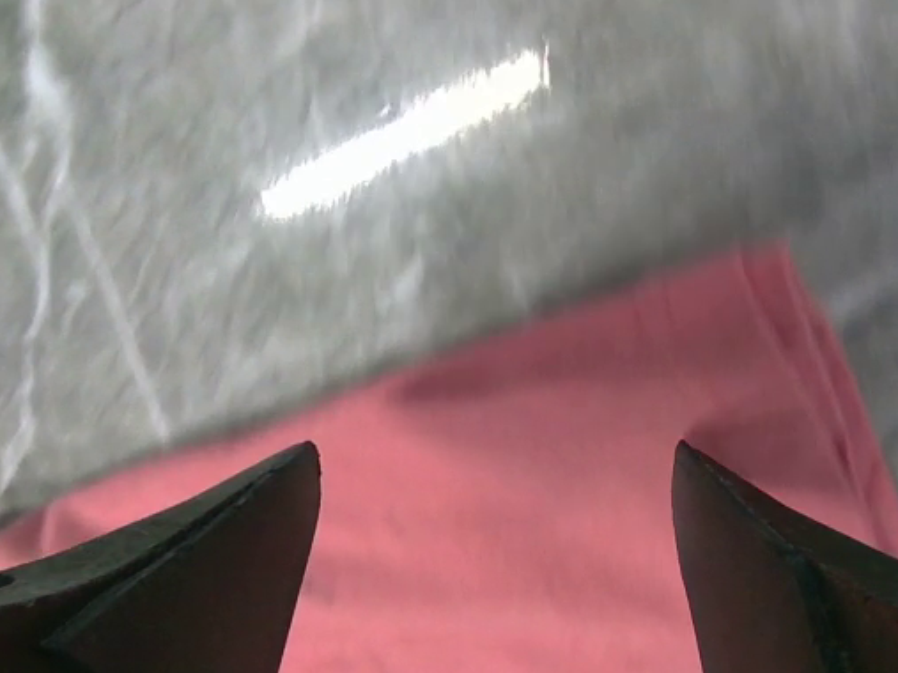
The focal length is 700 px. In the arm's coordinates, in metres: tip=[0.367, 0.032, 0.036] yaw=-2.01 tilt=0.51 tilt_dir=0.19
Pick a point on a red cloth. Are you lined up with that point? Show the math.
Red cloth: pixel (493, 649)
Going straight down, the gripper lands at: (527, 410)
Offset right in the picture ≈ -0.011 m
Offset up in the picture ≈ -0.086 m
Picture right, in the arm's axes = (cos(yaw), sin(yaw)) = (cos(-2.01), sin(-2.01)) = (-0.425, -0.905)
Picture up, in the arm's axes = (-sin(yaw), cos(yaw)) = (0.905, -0.425)
Move = offset right · picture right + offset up · picture up = -0.011 · (-0.425, -0.905) + (-0.086) · (0.905, -0.425) = (-0.073, 0.047) m
Goal = tip + move = (0.367, 0.032) + (-0.073, 0.047) = (0.294, 0.079) m
Distance to move = √((-0.073)² + 0.047²) = 0.087 m
Lined up (within 0.02 m)? 0.087 ≥ 0.02, so no
